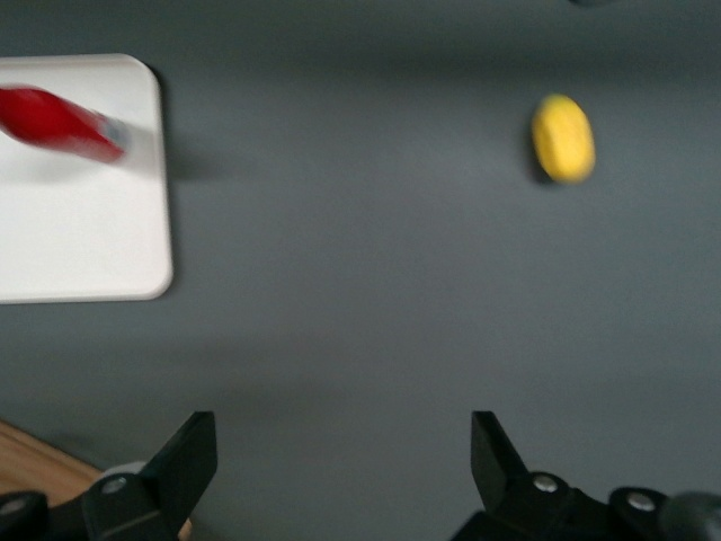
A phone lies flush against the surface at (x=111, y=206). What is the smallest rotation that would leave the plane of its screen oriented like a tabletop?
0°
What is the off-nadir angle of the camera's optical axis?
5°
